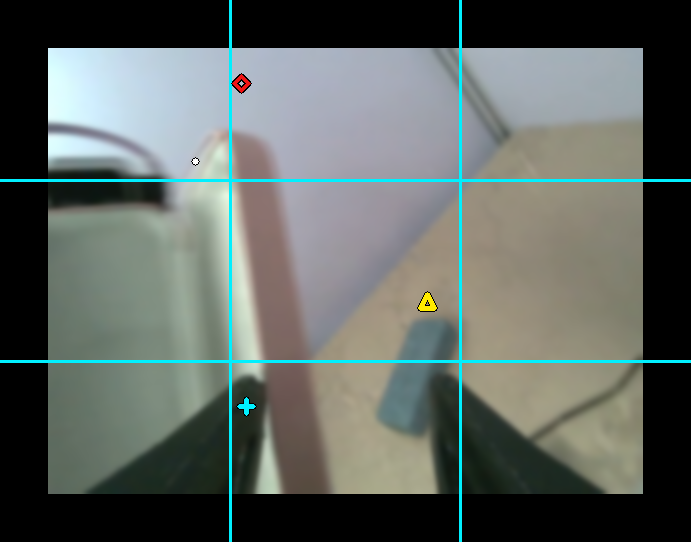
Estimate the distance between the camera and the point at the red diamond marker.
The camera is separated from the point at the red diamond marker by 0.622 metres.
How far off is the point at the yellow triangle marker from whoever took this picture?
The point at the yellow triangle marker is at a depth of 0.623 metres.
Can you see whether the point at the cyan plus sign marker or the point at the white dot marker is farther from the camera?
Of the point at the cyan plus sign marker and the point at the white dot marker, the more distant from the viewpoint is the point at the white dot marker.
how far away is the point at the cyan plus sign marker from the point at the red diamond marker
The point at the red diamond marker and the point at the cyan plus sign marker sit about 0.662 metres from each other.
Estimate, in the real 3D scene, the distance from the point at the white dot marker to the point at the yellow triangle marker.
The distance from the point at the white dot marker to the point at the yellow triangle marker is 0.472 metres.
